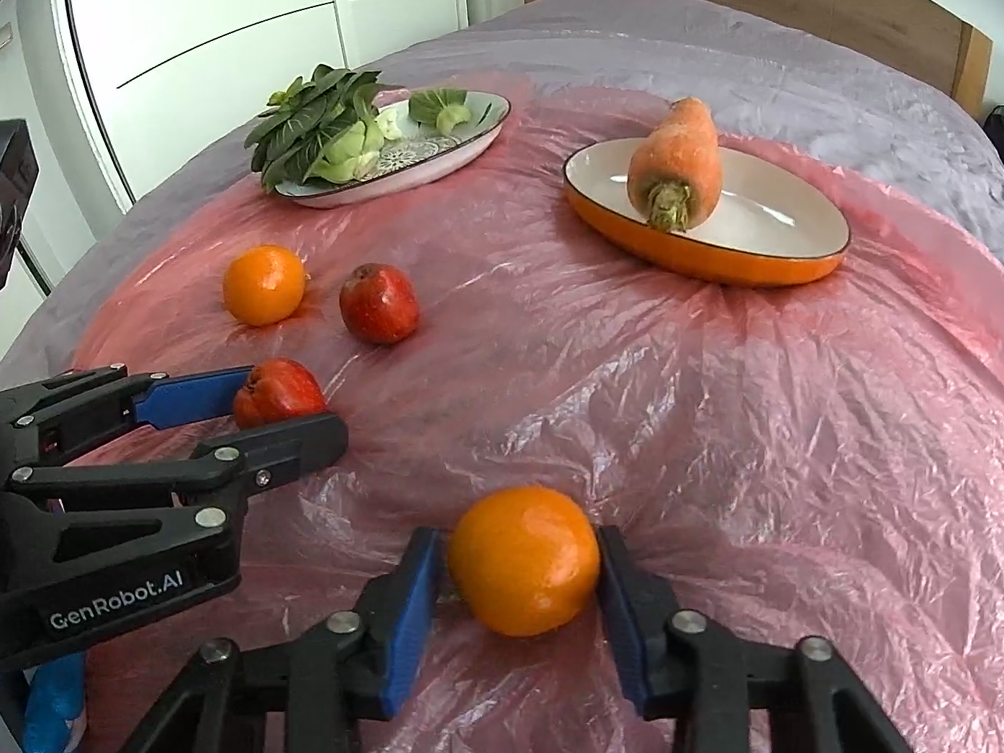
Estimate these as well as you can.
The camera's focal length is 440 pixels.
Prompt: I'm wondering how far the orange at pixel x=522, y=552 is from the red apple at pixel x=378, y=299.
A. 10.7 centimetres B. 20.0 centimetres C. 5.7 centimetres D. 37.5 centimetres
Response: A. 10.7 centimetres

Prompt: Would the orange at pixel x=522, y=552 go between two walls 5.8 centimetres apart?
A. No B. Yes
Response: B. Yes

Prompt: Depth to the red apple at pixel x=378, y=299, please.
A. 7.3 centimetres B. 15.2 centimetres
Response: B. 15.2 centimetres

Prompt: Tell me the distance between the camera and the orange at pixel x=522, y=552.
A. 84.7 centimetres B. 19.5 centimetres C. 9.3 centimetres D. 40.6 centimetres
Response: C. 9.3 centimetres

